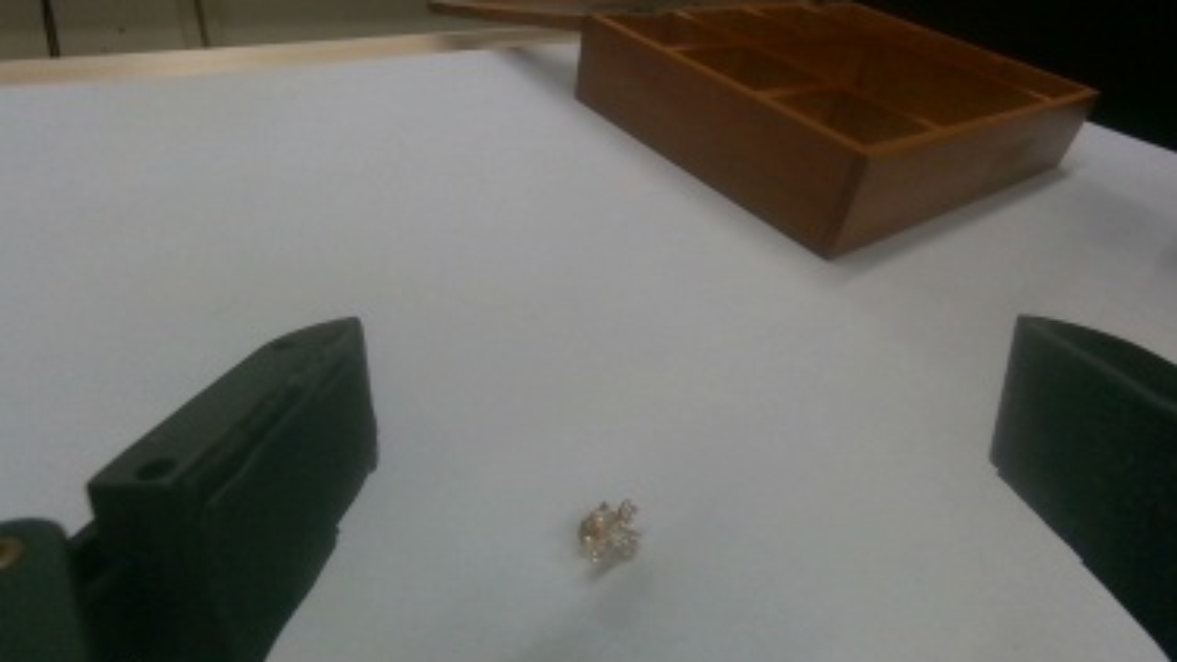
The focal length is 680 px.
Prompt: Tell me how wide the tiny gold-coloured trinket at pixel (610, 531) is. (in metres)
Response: 0.015 metres

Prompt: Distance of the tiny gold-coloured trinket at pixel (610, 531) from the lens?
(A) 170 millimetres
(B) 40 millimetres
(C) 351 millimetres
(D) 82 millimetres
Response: (A) 170 millimetres

